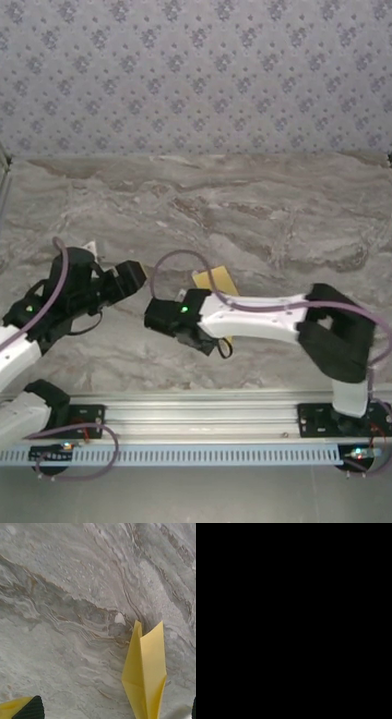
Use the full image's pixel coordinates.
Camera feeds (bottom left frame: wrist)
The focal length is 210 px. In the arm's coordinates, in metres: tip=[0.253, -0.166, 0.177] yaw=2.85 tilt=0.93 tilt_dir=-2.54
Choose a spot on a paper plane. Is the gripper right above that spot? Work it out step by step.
Paper plane: pixel (145, 671)
Spot straight below the gripper: (17, 690)
Error right in the picture ≈ 0.166 m
Error up in the picture ≈ 0.021 m
Picture right, in the arm's axes = (cos(yaw), sin(yaw)) = (cos(2.85), sin(2.85)) = (-0.958, 0.287)
Picture up, in the arm's axes = (-sin(yaw), cos(yaw)) = (-0.287, -0.958)
Move = error right × picture right + error up × picture up = 0.166 × (-0.958, 0.287) + 0.021 × (-0.287, -0.958) = (-0.165, 0.028) m
Goal = tip + move = (0.253, -0.166) + (-0.165, 0.028) = (0.088, -0.138) m
Length of the move = √((-0.165)² + 0.028²) = 0.167 m
Lined up (within 0.02 m)? 0.167 ≥ 0.02, so no
